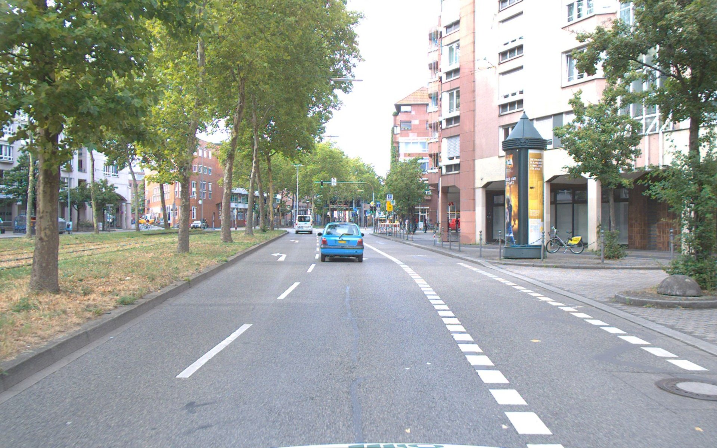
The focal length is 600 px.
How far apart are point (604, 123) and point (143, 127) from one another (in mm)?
16006

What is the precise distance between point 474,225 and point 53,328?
29.4m

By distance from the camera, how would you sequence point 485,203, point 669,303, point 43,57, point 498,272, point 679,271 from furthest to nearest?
point 485,203
point 498,272
point 679,271
point 669,303
point 43,57

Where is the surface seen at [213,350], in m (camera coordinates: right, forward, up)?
(-1.76, 7.03, -1.44)

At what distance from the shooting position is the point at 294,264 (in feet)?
67.0

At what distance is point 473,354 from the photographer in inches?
278

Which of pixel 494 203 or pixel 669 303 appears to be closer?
pixel 669 303

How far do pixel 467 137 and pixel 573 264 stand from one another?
656 inches

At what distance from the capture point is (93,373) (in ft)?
19.4

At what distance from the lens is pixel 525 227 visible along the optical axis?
74.4ft

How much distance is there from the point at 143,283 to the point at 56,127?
3552mm

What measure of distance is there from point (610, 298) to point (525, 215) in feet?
35.2

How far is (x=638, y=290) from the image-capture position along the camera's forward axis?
480 inches

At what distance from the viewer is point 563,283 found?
601 inches

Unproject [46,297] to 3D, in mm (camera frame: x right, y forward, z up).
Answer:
(-5057, 9588, -1165)

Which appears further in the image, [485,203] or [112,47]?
[485,203]

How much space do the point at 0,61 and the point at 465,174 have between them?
93.1ft

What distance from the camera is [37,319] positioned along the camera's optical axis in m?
7.23

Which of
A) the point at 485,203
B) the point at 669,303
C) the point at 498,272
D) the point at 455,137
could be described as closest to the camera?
the point at 669,303

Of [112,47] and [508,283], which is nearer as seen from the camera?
[112,47]

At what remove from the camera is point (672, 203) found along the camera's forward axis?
13009mm

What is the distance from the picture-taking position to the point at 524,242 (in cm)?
2268

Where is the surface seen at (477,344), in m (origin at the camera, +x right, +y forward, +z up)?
(1.43, 7.61, -1.49)
